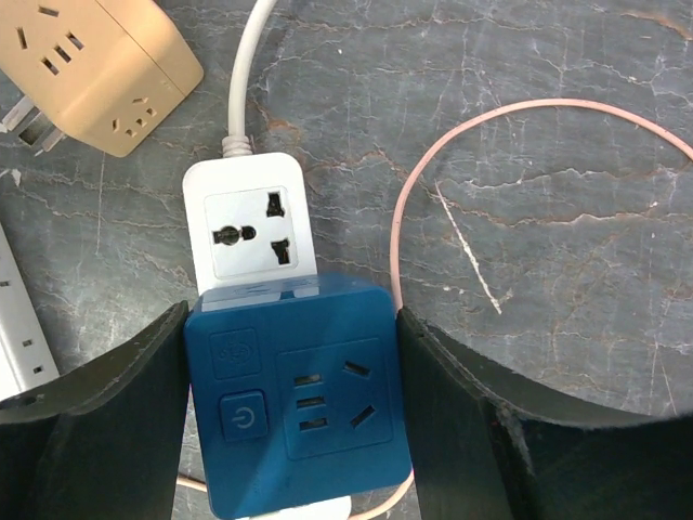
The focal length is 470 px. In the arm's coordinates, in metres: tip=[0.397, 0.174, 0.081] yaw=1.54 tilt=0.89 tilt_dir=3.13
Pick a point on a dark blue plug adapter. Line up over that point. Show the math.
Dark blue plug adapter: at (289, 338)
Where the gripper would land: (296, 314)
Gap right in the picture ≈ -0.002 m
Gap up in the picture ≈ -0.004 m
Picture right, in the arm's axes = (cos(yaw), sin(yaw)) = (cos(1.54), sin(1.54)) = (0.031, 1.000)
Picture up, in the arm's axes = (-sin(yaw), cos(yaw)) = (-1.000, 0.031)
Move = gap right × picture right + gap up × picture up = -0.002 × (0.031, 1.000) + (-0.004) × (-1.000, 0.031) = (0.004, -0.002) m
New position = tip + move = (0.397, 0.174) + (0.004, -0.002) = (0.401, 0.172) m
Distance to move = √(0.004² + (-0.002)²) = 0.004 m
Lined up to begin with (within 0.02 m)? 0.004 < 0.02, so yes
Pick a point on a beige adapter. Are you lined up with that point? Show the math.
Beige adapter: at (95, 56)
Where the gripper would land: (296, 314)
Gap right in the picture ≈ -0.073 m
Gap up in the picture ≈ 0.090 m
Picture right, in the arm's axes = (cos(yaw), sin(yaw)) = (cos(1.54), sin(1.54)) = (0.031, 1.000)
Picture up, in the arm's axes = (-sin(yaw), cos(yaw)) = (-1.000, 0.031)
Move = gap right × picture right + gap up × picture up = -0.073 × (0.031, 1.000) + 0.090 × (-1.000, 0.031) = (-0.092, -0.070) m
New position = tip + move = (0.397, 0.174) + (-0.092, -0.070) = (0.305, 0.104) m
Distance to move = √((-0.092)² + (-0.070)²) = 0.116 m
Lined up (within 0.02 m)? 0.116 ≥ 0.02, so no
